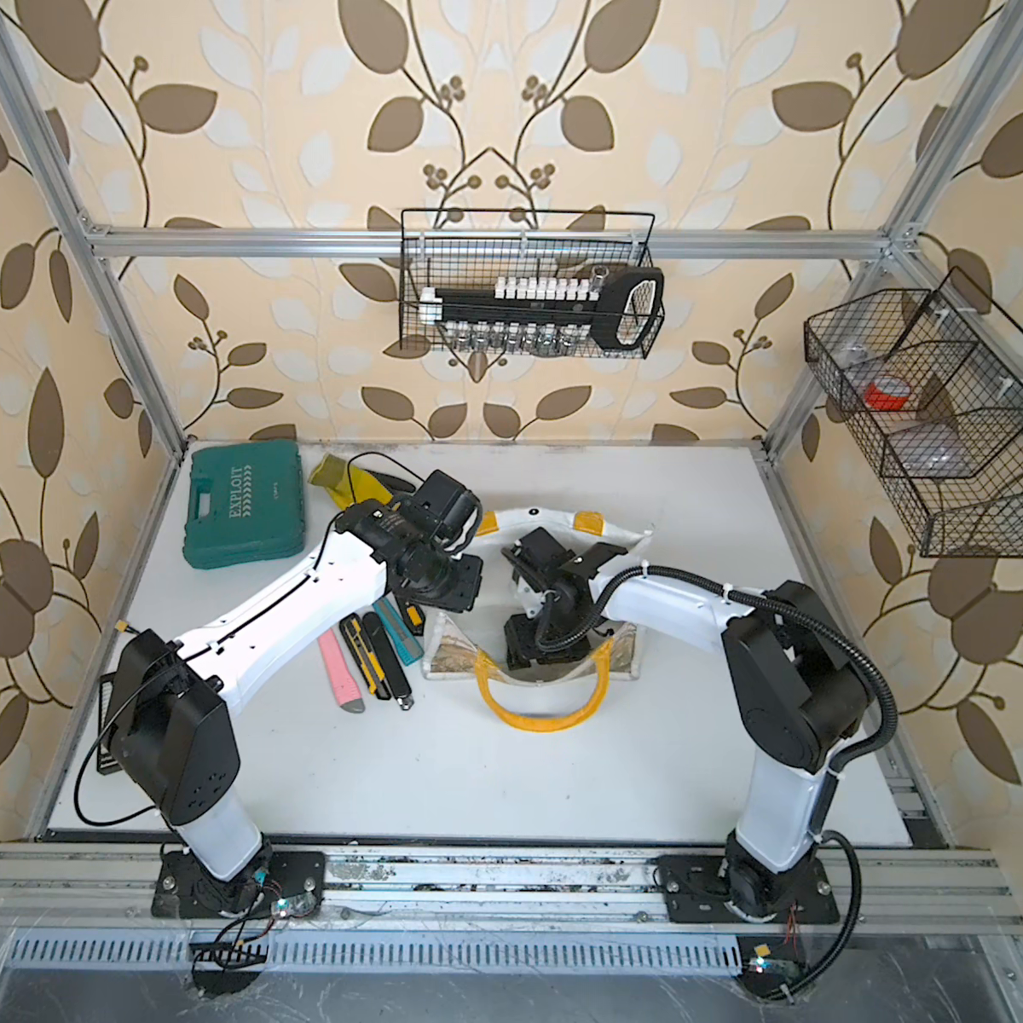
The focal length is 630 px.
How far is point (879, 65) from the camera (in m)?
0.775
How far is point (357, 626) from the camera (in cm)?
96.4
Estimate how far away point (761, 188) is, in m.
0.888
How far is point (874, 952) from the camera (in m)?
0.708
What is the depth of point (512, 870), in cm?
77.1
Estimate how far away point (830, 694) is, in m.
0.505
